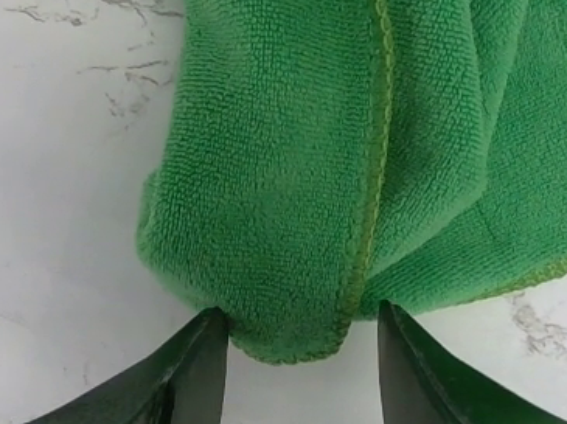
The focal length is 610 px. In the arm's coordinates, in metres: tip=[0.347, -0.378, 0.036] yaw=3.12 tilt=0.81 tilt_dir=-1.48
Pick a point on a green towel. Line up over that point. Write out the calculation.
Green towel: pixel (465, 83)
Going straight down, the gripper lands at: (300, 321)
Error right in the picture ≈ 0.037 m
Error up in the picture ≈ 0.055 m
Picture right, in the arm's axes = (cos(yaw), sin(yaw)) = (cos(3.12), sin(3.12)) = (-1.000, 0.022)
Picture up, in the arm's axes = (-sin(yaw), cos(yaw)) = (-0.022, -1.000)
Move = error right × picture right + error up × picture up = 0.037 × (-1.000, 0.022) + 0.055 × (-0.022, -1.000) = (-0.038, -0.054) m
Target = tip + move = (0.347, -0.378) + (-0.038, -0.054) = (0.309, -0.432) m
Distance to move = √((-0.038)² + (-0.054)²) = 0.066 m
Already lined up (within 0.02 m)? 0.066 ≥ 0.02, so no
